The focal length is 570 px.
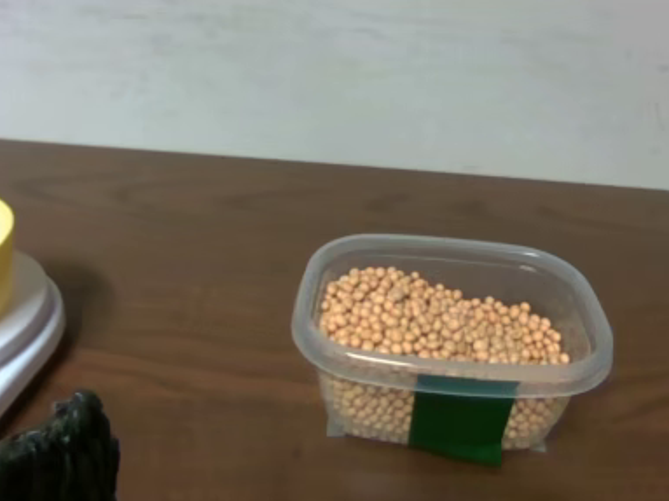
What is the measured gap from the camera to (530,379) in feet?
0.801

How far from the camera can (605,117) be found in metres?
0.546

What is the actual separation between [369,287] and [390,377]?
74 millimetres

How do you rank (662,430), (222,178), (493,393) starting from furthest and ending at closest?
(222,178), (662,430), (493,393)

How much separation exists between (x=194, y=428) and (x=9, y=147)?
1.591ft

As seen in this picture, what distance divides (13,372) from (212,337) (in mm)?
109

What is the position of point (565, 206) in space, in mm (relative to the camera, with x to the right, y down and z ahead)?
(224, -42, 531)

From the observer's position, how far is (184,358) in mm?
357

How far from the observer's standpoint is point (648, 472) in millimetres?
277

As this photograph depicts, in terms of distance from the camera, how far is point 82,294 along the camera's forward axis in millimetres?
416

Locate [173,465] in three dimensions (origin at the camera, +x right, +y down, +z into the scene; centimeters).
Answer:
(-8.0, 10.7, 29.1)

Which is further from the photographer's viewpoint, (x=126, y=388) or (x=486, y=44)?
(x=486, y=44)

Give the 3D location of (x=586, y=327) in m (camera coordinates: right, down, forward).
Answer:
(0.129, 0.039, 0.280)

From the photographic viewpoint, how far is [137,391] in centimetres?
33.4

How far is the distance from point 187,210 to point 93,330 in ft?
0.550

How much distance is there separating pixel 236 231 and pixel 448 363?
281 mm

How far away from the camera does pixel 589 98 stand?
0.538 metres

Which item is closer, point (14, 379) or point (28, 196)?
point (14, 379)

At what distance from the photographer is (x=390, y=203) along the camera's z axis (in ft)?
1.761

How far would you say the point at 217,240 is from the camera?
47.9 cm

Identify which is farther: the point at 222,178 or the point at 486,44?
the point at 222,178

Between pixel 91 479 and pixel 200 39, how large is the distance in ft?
1.754

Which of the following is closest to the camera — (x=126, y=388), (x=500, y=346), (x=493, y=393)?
(x=493, y=393)
